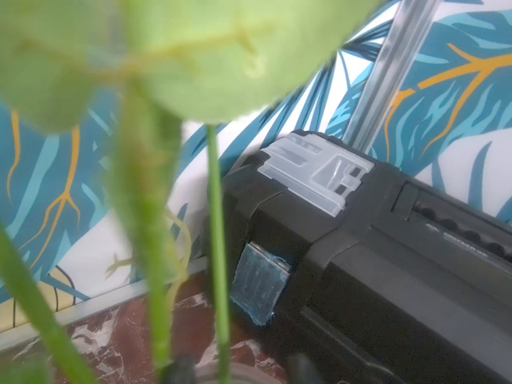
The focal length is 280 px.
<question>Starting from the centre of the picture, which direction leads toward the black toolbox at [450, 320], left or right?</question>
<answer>right</answer>
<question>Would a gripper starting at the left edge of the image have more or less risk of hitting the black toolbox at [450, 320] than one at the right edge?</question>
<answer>less</answer>
